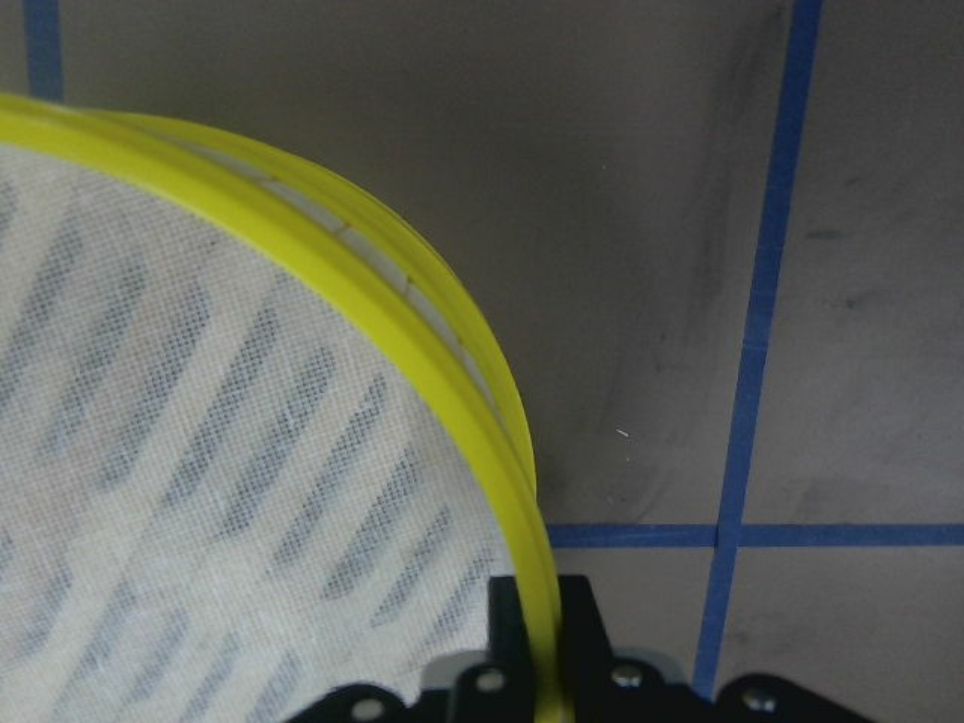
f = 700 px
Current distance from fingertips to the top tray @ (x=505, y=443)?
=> 6 cm.
